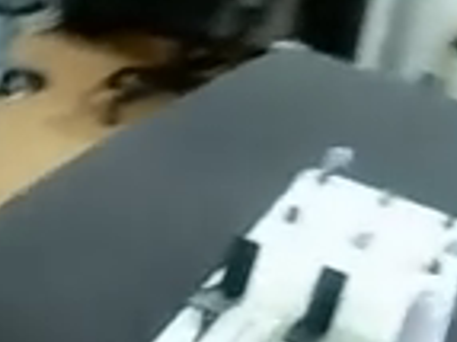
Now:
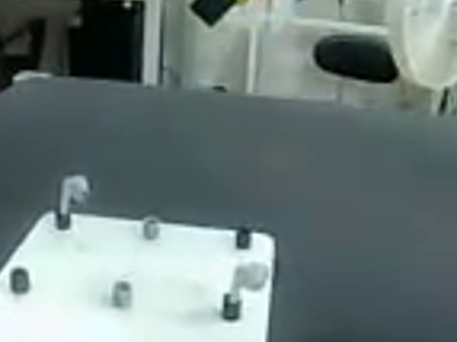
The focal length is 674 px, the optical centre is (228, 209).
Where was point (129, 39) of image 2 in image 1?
[356, 9]
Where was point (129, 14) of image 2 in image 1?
out of view
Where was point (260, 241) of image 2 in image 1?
out of view
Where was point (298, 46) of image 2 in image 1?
out of view
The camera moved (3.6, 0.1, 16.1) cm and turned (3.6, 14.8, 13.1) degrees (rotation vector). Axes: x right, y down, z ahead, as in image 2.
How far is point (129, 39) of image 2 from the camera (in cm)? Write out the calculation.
Match in image 1: (356, 9)
Lens distortion: too large to triangulate
Depth ≈ 232.0 cm
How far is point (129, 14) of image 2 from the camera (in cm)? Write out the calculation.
Match in image 1: out of view, so can't triangulate
Depth ≈ 228.8 cm
